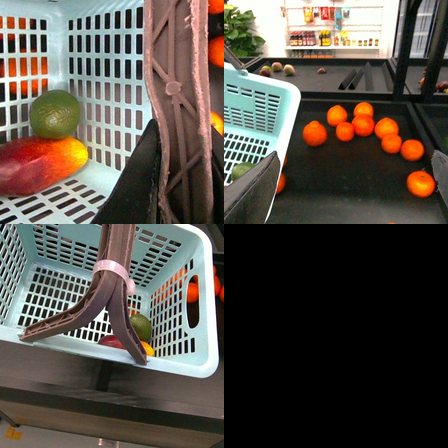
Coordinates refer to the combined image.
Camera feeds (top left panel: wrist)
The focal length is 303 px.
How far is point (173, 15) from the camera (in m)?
0.08
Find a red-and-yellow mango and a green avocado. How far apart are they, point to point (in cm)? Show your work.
Red-and-yellow mango: at (29, 164), depth ~ 30.2 cm
Green avocado: at (54, 113), depth ~ 32.6 cm
Offset across the image ~ 5.1 cm
Depth offset = 32.6 - 30.2 = 2.4 cm
Straight-line distance = sqrt(offset across the image**2 + depth offset**2) = sqrt(5.1**2 + 2.4**2) = 5.6 cm
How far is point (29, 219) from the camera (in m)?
0.27
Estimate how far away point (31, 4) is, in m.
0.35
